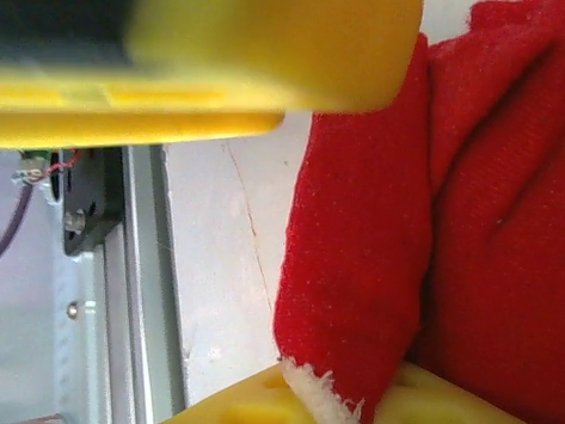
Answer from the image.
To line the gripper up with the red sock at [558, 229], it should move 0.034 m to the right and 0.037 m up.
